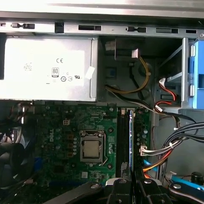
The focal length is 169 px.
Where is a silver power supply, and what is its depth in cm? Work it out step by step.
Pixel: (41, 68)
Endpoints: (4, 68), (96, 70)
Span in pixels = √((96 − 4)² + (70 − 68)²) = 92 px
Actual span ≈ 11.3 cm
Depth = focal length × actual span / span in pixels = 169 × 11.3 / 92 = 20.8 cm
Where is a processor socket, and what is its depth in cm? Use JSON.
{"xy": [91, 148], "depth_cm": 34.3}
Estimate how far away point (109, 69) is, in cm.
36.0
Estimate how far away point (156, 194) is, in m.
0.088
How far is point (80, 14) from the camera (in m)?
0.192
